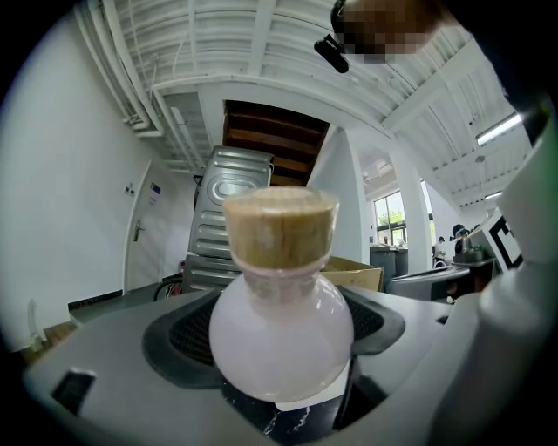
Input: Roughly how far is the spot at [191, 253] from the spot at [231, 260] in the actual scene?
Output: Looks like 26.3 centimetres.
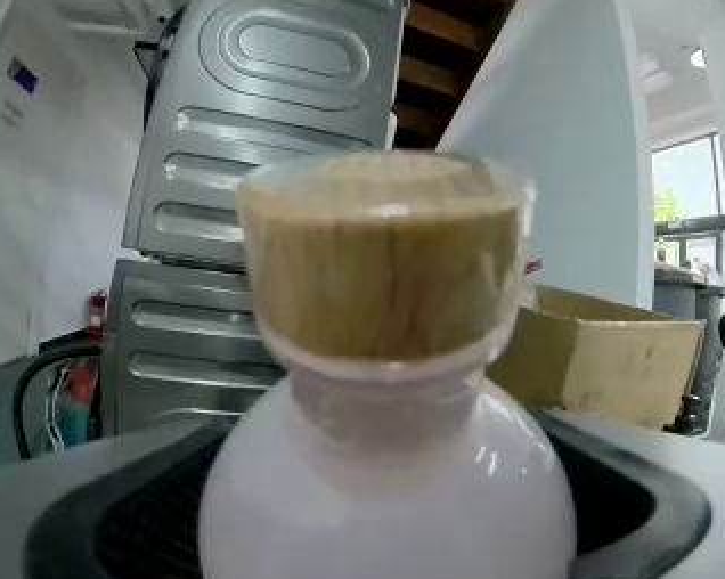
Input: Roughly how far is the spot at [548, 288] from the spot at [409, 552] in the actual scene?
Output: Looks like 122.9 centimetres.
